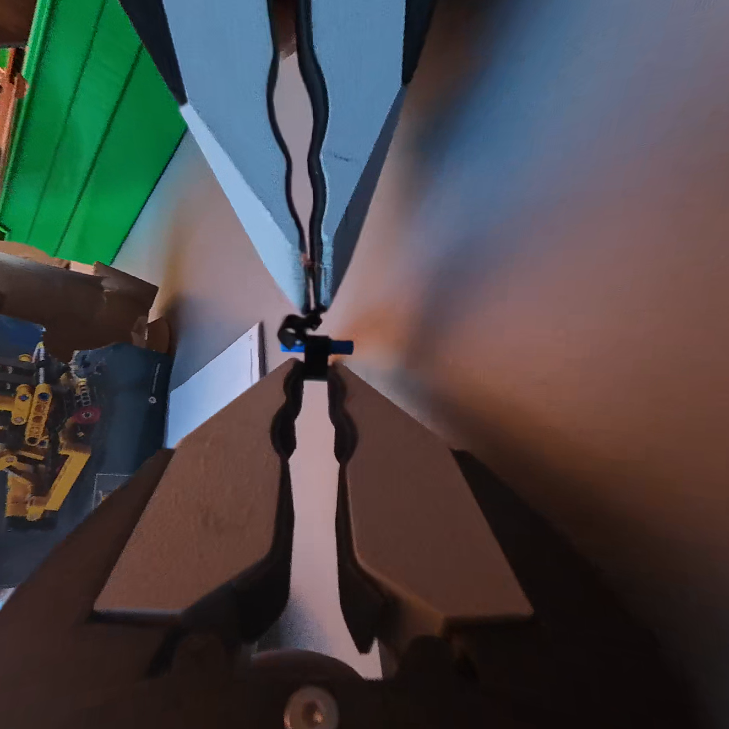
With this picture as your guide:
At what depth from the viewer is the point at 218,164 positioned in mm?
123

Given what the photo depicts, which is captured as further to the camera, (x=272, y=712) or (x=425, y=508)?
(x=425, y=508)

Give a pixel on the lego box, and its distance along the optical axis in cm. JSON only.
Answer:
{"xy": [28, 428], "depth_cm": 21.9}

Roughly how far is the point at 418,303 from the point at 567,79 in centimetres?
6.9

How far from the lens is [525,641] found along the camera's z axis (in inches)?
2.38

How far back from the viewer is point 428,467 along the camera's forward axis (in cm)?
9.1

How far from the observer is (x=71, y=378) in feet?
0.784

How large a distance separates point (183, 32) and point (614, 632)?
0.148m

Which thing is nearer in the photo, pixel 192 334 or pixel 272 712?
pixel 272 712

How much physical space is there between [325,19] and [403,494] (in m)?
0.115

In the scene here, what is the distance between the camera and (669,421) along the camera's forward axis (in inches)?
3.87

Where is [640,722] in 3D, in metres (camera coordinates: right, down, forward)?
(0.033, 0.043, 0.053)

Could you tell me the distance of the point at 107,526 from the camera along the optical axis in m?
0.070

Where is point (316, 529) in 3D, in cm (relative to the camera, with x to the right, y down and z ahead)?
(-1.9, 6.3, 16.1)

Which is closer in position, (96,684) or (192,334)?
(96,684)

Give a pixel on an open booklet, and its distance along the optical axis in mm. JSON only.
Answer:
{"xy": [216, 376], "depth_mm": 237}

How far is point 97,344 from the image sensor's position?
0.271 m

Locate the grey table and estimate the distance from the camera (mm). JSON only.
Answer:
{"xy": [589, 279], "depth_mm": 117}

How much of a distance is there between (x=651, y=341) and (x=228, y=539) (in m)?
0.097

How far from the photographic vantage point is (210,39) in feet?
0.367

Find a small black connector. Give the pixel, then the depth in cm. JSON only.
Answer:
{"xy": [294, 331], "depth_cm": 14.3}
